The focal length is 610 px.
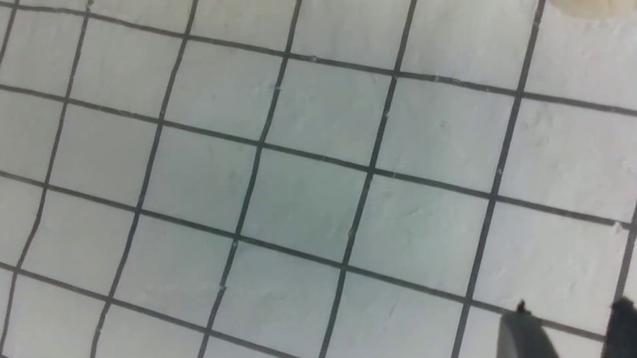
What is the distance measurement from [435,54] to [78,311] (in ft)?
0.60

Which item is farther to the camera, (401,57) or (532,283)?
(401,57)

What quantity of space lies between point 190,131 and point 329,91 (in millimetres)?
63

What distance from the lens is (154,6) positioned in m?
0.28

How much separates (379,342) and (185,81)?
137mm

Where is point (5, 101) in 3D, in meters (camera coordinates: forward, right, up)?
(0.293, -0.146, 0.036)

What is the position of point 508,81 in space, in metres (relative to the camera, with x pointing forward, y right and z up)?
(0.228, 0.071, 0.036)

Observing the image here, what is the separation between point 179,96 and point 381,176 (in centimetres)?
9.6

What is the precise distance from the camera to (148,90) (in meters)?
0.27

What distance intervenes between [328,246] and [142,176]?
0.293 feet

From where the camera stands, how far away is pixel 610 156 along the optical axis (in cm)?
21.4

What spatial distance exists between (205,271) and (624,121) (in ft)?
0.55

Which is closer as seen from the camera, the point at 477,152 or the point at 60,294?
the point at 477,152

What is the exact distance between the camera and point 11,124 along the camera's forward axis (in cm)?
29.0

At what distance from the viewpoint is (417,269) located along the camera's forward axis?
0.738ft

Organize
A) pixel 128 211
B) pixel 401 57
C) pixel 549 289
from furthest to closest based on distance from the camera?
pixel 128 211, pixel 401 57, pixel 549 289

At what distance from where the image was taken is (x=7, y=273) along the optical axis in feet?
0.91

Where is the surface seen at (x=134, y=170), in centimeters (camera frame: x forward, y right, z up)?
(26.7, -7.9, 0.3)

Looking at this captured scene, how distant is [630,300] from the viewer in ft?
0.67

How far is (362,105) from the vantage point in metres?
0.24

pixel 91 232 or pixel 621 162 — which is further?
pixel 91 232

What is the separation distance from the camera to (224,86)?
0.26 metres

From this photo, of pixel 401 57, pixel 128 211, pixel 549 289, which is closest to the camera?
pixel 549 289
